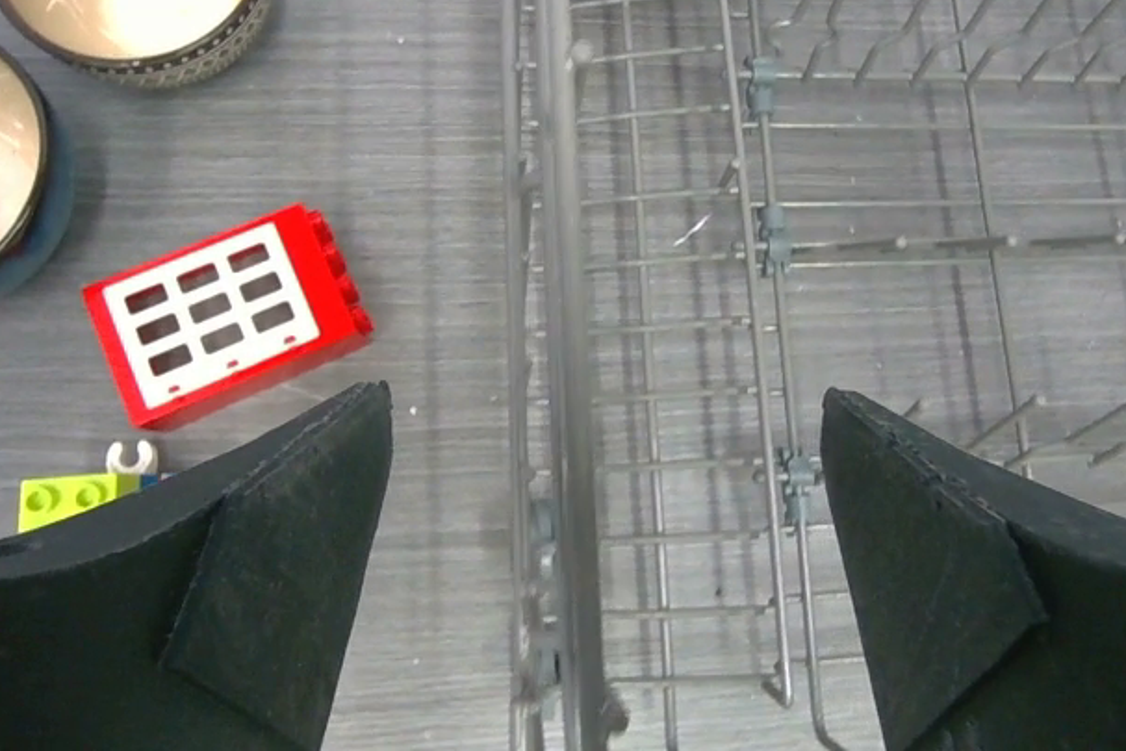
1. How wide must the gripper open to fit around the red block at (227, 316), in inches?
2.6 in
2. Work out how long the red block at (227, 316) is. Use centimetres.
10.0 cm
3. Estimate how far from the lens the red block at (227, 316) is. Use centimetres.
33.2 cm
